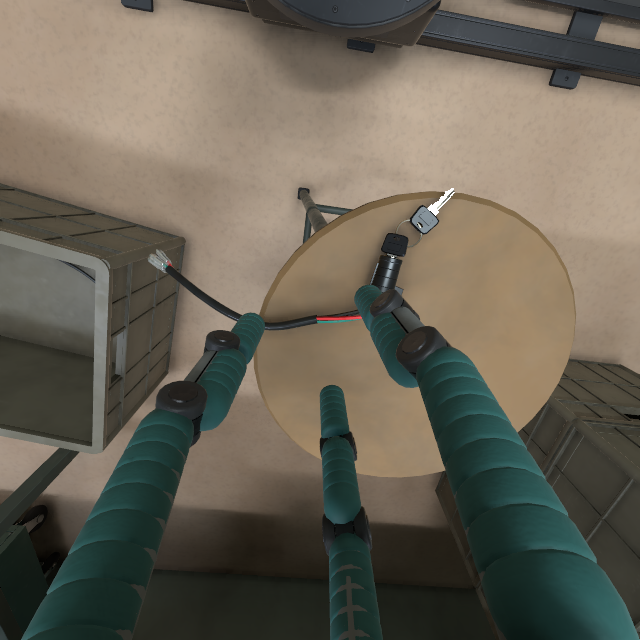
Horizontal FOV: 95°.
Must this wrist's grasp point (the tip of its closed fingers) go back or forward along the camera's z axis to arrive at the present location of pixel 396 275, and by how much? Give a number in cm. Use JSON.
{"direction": "forward", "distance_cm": 8.0}

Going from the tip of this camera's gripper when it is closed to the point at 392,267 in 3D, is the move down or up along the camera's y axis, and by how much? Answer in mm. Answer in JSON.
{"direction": "up", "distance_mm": 61}

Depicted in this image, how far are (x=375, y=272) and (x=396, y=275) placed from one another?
1.8 cm

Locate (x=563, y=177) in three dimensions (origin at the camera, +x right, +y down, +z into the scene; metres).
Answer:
(0.613, -0.359, 0.738)

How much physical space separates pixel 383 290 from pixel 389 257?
2.7 cm

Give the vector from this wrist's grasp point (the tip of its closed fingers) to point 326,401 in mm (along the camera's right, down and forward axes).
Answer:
(5, 31, 9)

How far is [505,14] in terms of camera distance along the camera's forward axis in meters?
0.617

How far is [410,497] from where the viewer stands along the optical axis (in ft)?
3.863

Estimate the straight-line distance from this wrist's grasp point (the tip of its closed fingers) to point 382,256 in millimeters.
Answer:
119

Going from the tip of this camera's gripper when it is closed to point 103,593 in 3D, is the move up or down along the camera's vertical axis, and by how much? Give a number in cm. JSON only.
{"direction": "down", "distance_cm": 2.8}

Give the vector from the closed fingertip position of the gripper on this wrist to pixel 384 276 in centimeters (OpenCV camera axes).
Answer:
(5.5, -5.4, 7.8)

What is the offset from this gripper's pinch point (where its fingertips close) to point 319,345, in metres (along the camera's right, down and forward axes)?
(0.001, 0.008, 0.125)

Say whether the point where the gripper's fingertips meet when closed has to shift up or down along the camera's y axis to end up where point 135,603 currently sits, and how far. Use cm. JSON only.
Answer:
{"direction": "down", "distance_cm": 3.3}

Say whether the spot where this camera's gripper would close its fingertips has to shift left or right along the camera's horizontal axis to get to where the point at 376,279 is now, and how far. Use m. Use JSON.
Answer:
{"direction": "right", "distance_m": 0.049}

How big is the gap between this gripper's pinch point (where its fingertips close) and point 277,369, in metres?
0.145

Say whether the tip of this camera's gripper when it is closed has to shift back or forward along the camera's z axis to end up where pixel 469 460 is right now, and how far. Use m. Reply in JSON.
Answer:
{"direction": "back", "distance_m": 0.113}

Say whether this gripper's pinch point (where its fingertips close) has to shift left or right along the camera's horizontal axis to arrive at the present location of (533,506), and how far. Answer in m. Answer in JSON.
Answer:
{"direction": "right", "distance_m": 0.033}

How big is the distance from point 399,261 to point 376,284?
26 millimetres

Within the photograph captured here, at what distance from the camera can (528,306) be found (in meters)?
0.279

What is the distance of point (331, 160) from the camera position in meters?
0.716
